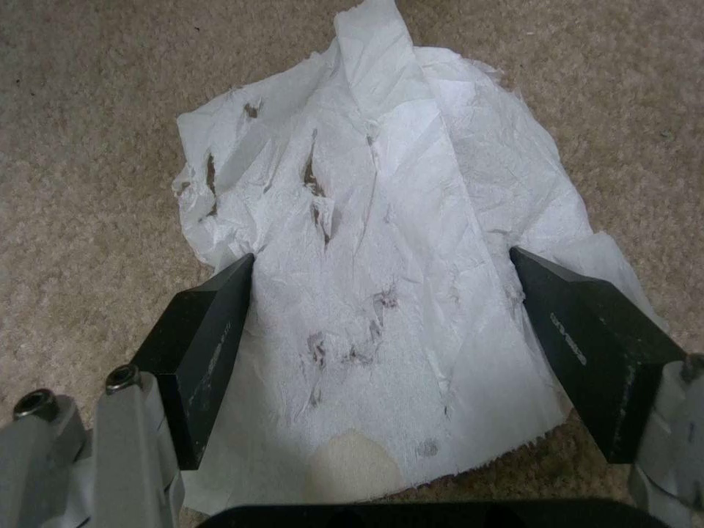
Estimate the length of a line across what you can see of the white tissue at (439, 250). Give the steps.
Physical span ~ 13.1 cm
Endpoints: (200, 259), (584, 246)
Span in pixels = sqrt((584 - 200)**2 + (259 - 246)**2) = 384 px
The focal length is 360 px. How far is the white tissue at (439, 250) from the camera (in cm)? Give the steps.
Distance from the camera = focal length * physical span / span in pixels = 360 * 13.1 / 384 = 12.3 cm
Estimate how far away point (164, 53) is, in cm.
15.6
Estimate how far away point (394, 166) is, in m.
0.12
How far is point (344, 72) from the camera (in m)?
0.14
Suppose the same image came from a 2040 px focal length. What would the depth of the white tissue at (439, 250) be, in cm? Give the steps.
Distance from the camera = focal length * physical span / span in pixels = 2040 * 13.1 / 384 = 69.6 cm
